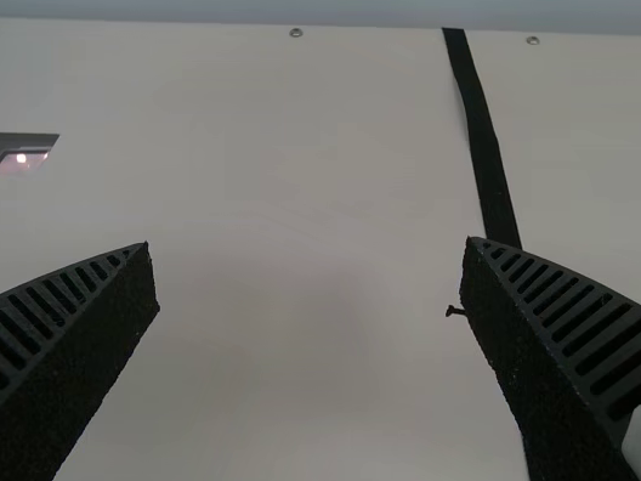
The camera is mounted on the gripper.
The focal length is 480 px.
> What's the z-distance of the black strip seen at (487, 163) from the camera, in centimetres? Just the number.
39.9
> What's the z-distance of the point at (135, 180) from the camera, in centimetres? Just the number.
39.5
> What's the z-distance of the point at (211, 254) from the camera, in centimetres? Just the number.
34.5
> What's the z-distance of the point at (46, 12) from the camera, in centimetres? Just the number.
60.7
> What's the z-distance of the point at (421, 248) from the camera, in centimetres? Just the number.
34.5
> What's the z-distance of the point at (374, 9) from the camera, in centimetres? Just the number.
58.1
